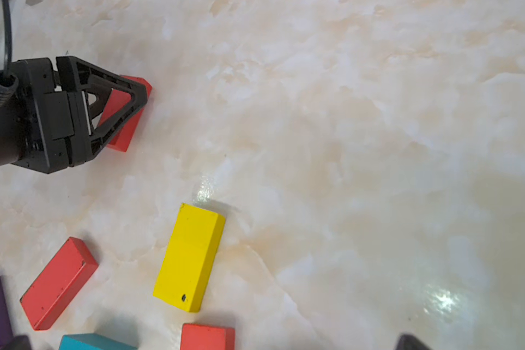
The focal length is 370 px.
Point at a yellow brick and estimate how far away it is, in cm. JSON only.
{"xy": [182, 281], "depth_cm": 23.7}
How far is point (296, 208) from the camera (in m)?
0.237
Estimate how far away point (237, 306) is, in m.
0.231
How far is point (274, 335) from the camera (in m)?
0.216
